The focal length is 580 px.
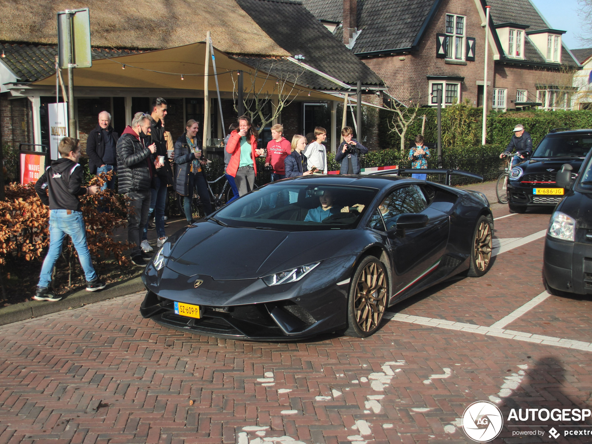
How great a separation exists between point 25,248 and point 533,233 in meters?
8.13

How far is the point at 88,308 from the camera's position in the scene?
606 cm

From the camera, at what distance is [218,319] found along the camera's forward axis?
4.53 metres

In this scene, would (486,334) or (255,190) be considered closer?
(486,334)

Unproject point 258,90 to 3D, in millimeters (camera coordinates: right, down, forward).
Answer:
(-1081, -3751, 16509)

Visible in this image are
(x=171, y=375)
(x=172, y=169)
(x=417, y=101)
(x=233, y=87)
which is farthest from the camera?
(x=417, y=101)

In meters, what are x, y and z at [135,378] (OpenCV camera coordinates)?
(-1.16, 1.13, 4.20)

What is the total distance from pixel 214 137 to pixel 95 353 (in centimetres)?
1752

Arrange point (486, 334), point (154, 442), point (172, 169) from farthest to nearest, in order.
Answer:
1. point (172, 169)
2. point (486, 334)
3. point (154, 442)

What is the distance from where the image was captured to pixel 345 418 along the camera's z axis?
11.8 feet

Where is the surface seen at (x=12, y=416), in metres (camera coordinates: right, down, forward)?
(-1.79, 1.23, 3.65)

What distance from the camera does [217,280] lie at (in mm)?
4621

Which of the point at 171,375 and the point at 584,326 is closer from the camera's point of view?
the point at 171,375

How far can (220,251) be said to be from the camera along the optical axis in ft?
16.4

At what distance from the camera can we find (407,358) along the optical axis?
15.0 feet

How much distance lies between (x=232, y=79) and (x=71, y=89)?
7.71m

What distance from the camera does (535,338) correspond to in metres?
5.04

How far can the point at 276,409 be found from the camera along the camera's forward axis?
3.70 m

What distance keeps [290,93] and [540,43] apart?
2903 cm

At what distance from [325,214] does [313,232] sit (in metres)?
0.41

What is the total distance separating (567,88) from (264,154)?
114ft

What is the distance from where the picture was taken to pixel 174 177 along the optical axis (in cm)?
1014

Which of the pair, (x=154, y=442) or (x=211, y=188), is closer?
(x=154, y=442)
